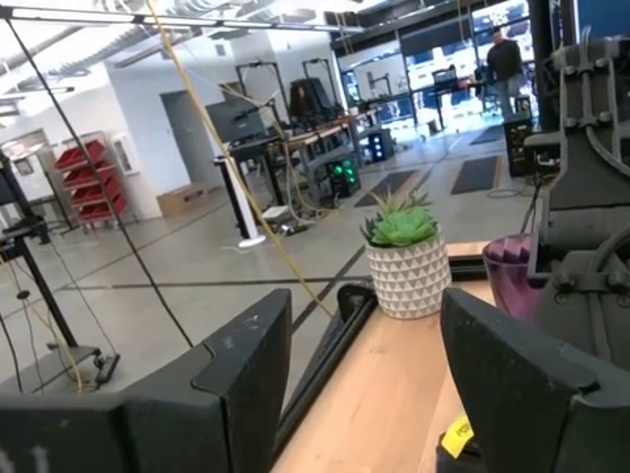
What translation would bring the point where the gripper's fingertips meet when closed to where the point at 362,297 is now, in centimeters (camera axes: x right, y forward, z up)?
(7.3, 65.2, -8.9)

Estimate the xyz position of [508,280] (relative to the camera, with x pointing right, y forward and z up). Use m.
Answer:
(0.206, 0.443, -0.047)

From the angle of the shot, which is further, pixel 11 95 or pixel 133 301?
pixel 11 95

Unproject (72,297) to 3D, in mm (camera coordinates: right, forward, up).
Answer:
(-2265, 4028, -573)

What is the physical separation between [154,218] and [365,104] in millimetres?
3411

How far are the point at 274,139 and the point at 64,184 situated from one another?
3157mm

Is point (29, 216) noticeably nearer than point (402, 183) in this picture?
Yes

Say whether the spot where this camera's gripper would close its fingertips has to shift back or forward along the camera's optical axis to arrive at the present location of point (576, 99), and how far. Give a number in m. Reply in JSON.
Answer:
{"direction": "forward", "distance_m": 0.241}

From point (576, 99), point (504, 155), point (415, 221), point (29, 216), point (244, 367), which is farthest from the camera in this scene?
point (504, 155)

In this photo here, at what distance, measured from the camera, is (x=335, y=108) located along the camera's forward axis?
17.703 feet

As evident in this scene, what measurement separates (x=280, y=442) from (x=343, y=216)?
388.7 cm

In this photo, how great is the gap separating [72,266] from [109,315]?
1774 mm

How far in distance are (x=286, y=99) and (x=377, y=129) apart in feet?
4.168

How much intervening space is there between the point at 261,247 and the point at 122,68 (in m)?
3.406

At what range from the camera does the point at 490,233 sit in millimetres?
2991

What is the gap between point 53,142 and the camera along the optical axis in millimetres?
5567

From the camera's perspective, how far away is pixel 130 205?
20.274 feet

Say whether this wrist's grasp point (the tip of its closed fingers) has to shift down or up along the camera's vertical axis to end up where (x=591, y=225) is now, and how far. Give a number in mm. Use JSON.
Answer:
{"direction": "up", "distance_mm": 28}

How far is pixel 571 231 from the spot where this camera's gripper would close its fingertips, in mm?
239

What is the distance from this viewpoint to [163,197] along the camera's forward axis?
5.995m

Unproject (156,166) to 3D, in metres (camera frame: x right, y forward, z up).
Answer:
(-2.197, 5.993, 0.977)

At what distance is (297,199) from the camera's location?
4878 millimetres

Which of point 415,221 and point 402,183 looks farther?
point 402,183

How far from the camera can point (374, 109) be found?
5.560 m

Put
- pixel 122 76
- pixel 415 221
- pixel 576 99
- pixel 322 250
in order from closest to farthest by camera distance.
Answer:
pixel 576 99 → pixel 415 221 → pixel 322 250 → pixel 122 76

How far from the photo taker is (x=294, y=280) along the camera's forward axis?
3148 mm

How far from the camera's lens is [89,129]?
580.6 cm
